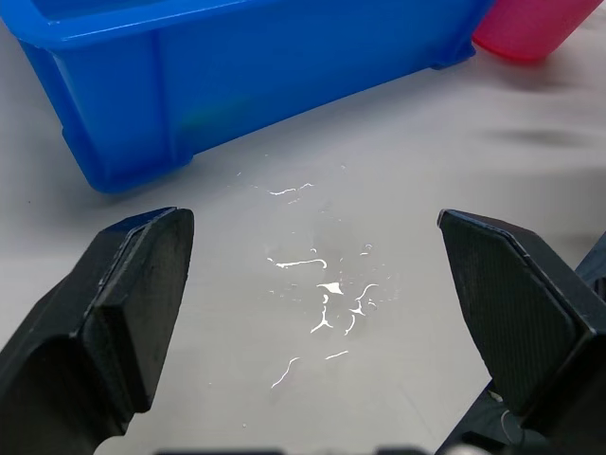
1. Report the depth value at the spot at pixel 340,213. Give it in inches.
8
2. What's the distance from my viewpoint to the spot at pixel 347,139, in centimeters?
24
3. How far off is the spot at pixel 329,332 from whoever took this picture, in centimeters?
18
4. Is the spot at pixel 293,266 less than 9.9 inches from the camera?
yes
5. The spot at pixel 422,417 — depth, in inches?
7
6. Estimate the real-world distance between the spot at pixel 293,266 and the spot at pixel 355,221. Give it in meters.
0.05
